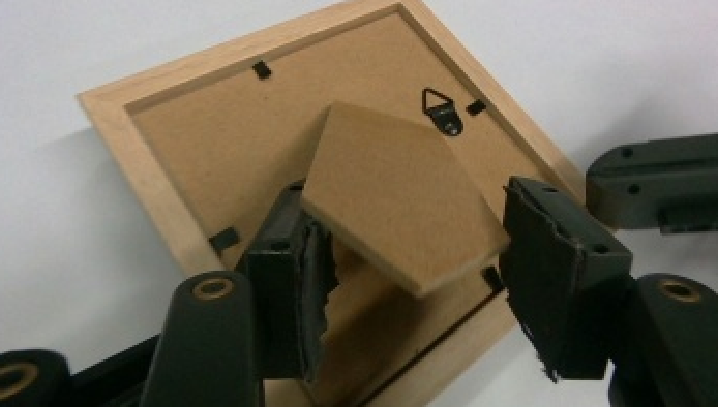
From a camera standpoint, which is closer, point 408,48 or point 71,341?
point 71,341

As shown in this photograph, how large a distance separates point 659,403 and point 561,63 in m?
0.189

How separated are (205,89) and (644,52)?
0.223 metres

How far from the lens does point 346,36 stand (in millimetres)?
158

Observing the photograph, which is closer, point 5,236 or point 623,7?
point 5,236

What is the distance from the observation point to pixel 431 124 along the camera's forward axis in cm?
14.8

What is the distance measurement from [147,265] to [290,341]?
85mm

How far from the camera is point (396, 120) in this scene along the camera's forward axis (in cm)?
14.2

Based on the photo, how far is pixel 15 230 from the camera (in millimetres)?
137

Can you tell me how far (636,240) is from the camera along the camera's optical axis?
0.581 ft

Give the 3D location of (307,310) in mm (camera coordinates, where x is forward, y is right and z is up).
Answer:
(77, -9, -18)

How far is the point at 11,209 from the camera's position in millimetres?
140

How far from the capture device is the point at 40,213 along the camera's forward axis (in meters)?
0.140

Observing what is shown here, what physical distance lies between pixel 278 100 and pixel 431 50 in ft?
0.200

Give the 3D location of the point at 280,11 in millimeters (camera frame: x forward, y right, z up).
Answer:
(194, -34, 83)

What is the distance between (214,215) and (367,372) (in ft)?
0.187

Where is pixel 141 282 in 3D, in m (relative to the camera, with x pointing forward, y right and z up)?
(0.137, -0.065, -0.024)

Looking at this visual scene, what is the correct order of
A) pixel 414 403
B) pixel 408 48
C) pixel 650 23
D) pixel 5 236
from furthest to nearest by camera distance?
pixel 650 23 > pixel 408 48 > pixel 5 236 > pixel 414 403

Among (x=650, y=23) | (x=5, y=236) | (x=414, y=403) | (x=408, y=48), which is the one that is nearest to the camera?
(x=414, y=403)

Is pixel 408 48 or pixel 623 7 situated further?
pixel 623 7

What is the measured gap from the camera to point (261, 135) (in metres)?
0.135

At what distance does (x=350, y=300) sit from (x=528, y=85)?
142 millimetres

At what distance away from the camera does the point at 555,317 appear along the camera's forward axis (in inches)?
3.01
